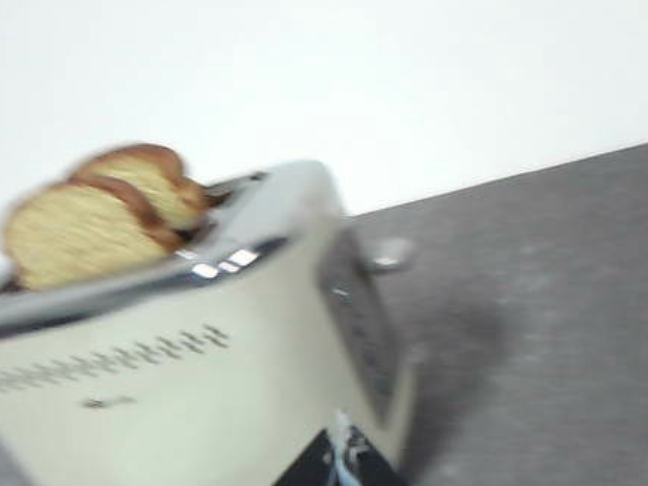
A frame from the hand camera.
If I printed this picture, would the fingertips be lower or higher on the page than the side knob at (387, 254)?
Lower.
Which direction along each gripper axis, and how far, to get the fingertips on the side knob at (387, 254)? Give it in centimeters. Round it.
Right by 3 cm, down by 4 cm, forward by 26 cm.
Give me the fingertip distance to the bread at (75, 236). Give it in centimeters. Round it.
About 28 cm.
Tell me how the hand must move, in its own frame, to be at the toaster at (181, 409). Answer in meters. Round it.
Left by 0.08 m, down by 0.10 m, forward by 0.20 m.
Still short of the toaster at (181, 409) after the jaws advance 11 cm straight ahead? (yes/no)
Yes.
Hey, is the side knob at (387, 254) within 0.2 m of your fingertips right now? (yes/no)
No.
